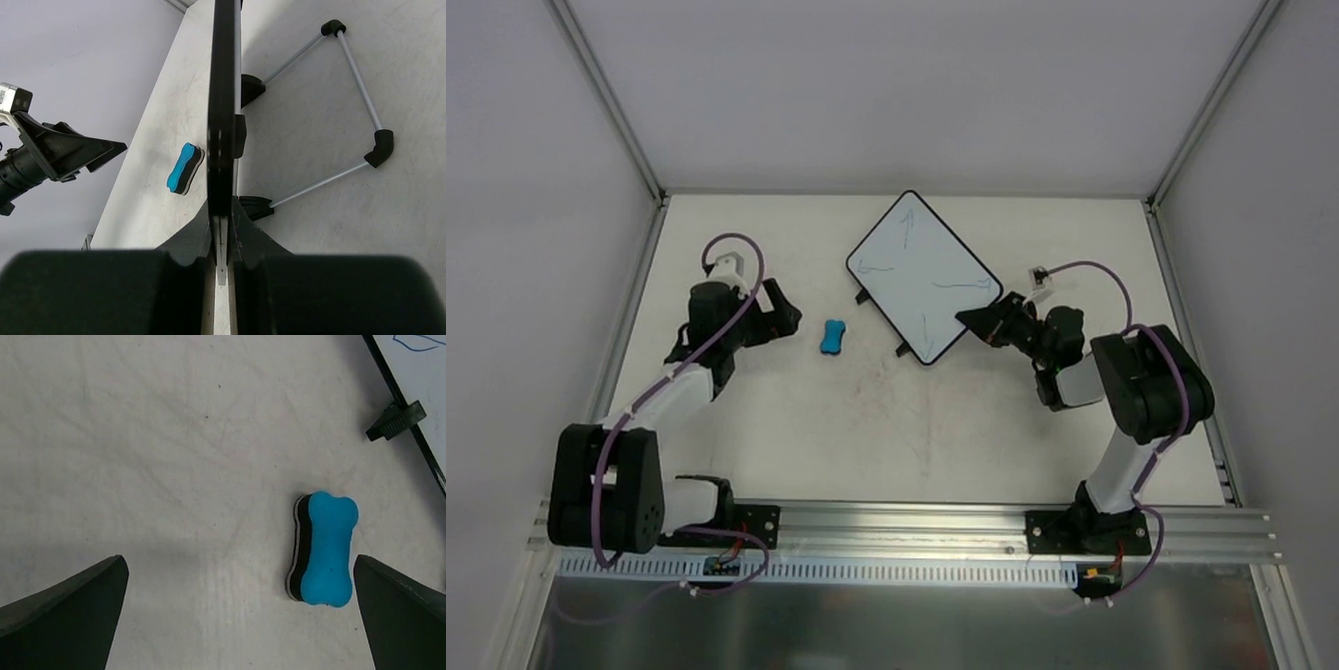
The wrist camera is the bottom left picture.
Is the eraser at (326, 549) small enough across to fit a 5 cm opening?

Yes.

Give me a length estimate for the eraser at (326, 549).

Roughly 7.0 cm.

